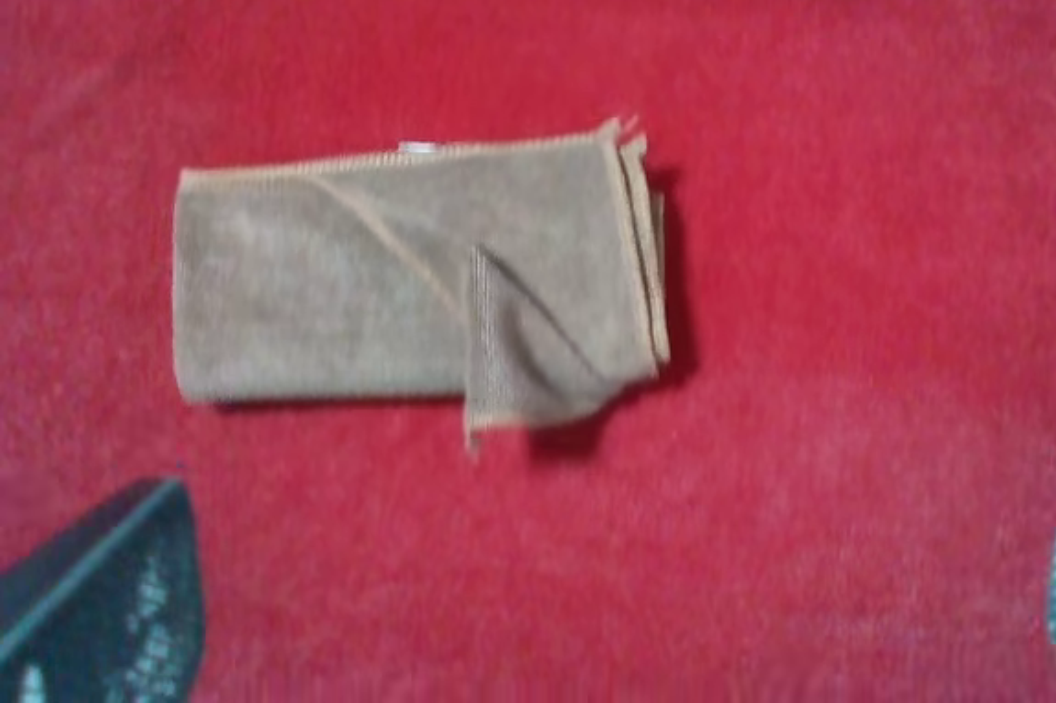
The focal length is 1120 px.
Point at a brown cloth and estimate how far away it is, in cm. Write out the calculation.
Pixel: (414, 272)
Endpoints: (173, 325), (664, 269)
Span in pixels = √((664 − 173)² + (325 − 269)²) = 494 px
Physical span ≈ 17.6 cm
Depth = focal length × physical span ÷ span in pixels = 1120 × 17.6 ÷ 494 = 39.9 cm
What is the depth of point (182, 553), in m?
0.107
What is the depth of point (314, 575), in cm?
40.8
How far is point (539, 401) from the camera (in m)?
0.376
